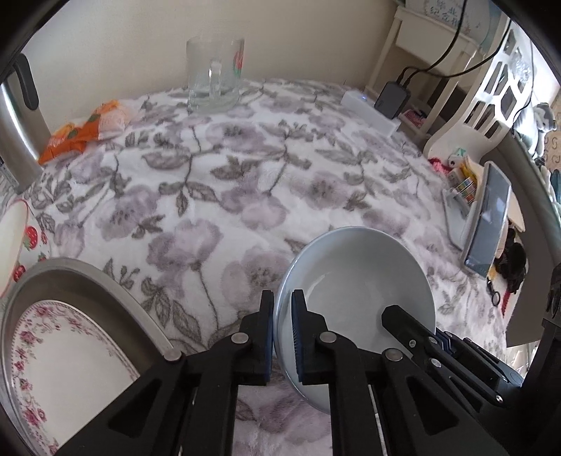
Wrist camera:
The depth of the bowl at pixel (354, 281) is 0.149 meters.
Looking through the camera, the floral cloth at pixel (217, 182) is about 0.205 meters away.
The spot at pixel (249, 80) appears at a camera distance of 0.332 meters.
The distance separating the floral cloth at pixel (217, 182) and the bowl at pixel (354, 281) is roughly 0.157 meters.
